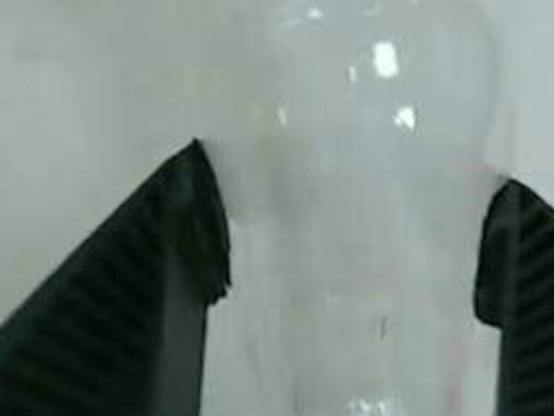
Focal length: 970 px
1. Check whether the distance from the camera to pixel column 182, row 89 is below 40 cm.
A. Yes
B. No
A.
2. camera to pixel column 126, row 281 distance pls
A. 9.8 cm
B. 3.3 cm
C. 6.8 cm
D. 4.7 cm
A.
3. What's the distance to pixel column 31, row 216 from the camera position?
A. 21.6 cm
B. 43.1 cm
A.
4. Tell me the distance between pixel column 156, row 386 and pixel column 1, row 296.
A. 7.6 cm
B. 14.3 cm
B.
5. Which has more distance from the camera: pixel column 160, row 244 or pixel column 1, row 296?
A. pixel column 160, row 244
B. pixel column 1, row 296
B.
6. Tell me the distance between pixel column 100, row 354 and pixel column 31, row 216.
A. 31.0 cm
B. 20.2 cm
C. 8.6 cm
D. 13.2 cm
D.
